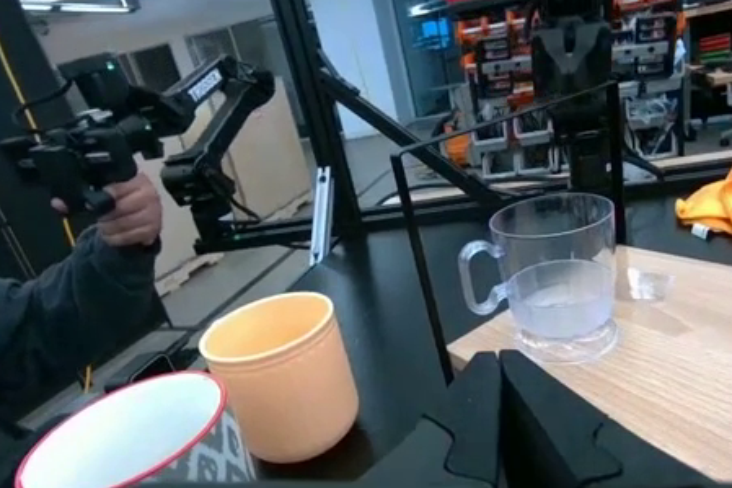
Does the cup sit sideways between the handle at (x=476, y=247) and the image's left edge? Yes.
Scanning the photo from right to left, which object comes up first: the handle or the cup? The handle.
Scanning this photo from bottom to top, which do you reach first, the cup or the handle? The cup.
